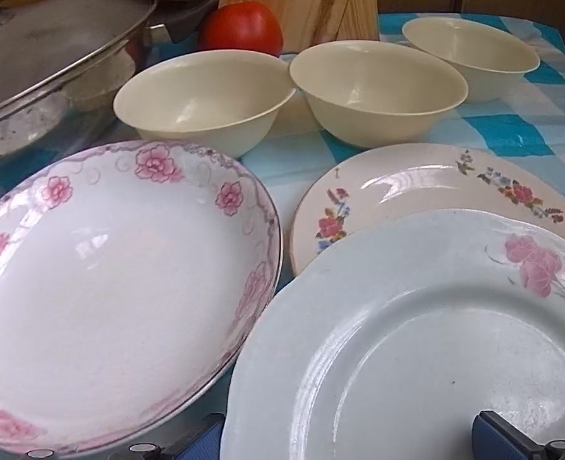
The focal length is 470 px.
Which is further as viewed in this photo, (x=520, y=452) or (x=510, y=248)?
(x=510, y=248)

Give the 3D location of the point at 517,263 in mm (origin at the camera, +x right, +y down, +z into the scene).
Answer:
(81, 10, 149)

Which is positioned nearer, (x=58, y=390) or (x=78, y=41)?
(x=58, y=390)

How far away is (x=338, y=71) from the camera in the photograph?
334mm

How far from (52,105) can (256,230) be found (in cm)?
15.6

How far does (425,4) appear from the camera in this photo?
504 millimetres

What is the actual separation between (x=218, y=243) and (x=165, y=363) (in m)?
0.068

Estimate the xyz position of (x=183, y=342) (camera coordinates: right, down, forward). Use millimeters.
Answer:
(-45, 48, 203)

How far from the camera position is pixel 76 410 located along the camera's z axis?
0.180 metres

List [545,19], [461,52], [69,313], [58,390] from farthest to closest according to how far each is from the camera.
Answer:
[545,19] → [461,52] → [69,313] → [58,390]

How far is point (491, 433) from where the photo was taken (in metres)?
0.119

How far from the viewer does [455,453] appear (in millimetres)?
133

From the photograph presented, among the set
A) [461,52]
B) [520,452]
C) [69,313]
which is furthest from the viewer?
[461,52]

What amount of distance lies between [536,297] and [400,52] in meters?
0.248

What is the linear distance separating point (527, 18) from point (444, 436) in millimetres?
583

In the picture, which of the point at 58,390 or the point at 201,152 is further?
the point at 201,152

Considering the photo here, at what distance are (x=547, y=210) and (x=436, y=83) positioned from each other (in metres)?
0.123

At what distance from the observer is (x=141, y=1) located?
0.324 metres

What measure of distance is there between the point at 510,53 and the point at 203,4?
10.36 inches

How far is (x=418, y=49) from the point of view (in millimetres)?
340

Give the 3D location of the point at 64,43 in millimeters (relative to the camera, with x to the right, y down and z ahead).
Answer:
(-142, -124, 266)

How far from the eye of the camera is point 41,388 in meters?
0.188

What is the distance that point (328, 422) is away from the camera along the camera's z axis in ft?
0.448
